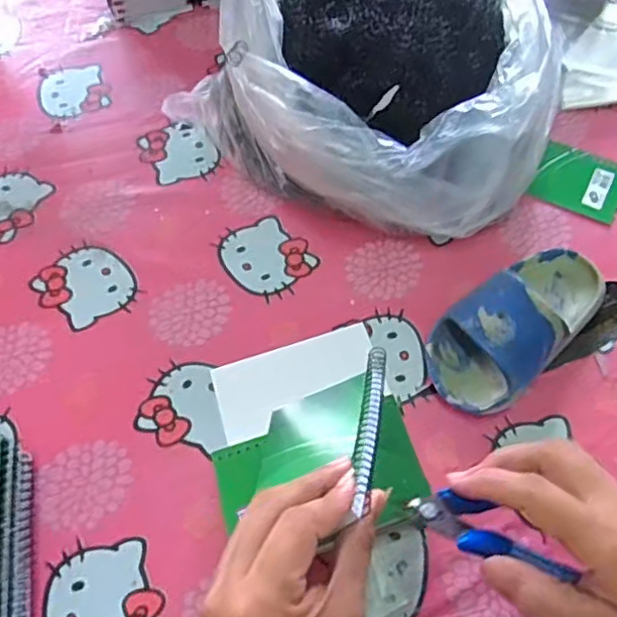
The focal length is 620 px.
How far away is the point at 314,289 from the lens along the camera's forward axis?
0.538 m

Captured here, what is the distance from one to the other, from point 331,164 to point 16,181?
328mm

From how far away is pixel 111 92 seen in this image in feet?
2.229

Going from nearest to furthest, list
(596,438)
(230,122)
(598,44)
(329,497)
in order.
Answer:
(329,497)
(596,438)
(230,122)
(598,44)

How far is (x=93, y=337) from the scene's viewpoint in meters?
0.535

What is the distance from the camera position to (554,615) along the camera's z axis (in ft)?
0.881

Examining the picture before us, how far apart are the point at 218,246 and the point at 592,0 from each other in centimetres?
55.8

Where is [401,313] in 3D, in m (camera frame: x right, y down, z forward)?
(0.080, 0.004, 0.522)

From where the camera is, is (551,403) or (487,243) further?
(487,243)

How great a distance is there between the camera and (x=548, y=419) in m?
0.468

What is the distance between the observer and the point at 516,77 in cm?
50.2

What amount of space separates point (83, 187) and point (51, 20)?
0.900 ft

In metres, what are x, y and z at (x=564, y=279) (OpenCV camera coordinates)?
(0.219, -0.025, 0.513)

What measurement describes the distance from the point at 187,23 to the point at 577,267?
532 millimetres

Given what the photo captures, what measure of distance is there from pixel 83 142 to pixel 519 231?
44.5 centimetres

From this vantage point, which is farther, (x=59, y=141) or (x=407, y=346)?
(x=59, y=141)

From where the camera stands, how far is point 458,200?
20.05 inches

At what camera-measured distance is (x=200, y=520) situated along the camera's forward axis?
453mm

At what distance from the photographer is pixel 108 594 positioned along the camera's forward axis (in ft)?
1.429

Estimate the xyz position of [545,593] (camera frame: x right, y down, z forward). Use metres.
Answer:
(0.105, 0.125, 0.272)

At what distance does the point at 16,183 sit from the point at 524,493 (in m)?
0.550

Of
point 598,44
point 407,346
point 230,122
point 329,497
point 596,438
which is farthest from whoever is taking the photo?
point 598,44

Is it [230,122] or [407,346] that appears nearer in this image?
[407,346]
